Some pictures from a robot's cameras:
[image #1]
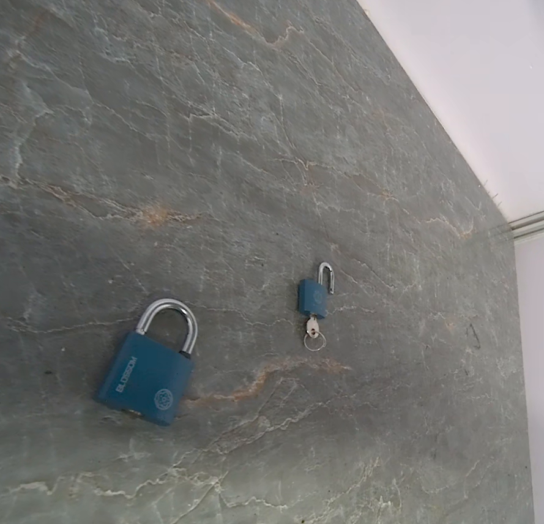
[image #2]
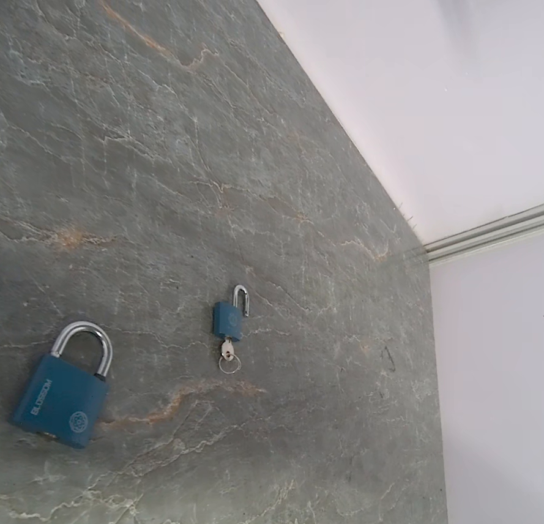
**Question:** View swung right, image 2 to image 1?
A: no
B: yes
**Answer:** A: no

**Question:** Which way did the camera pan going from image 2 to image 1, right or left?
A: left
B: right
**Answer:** A: left

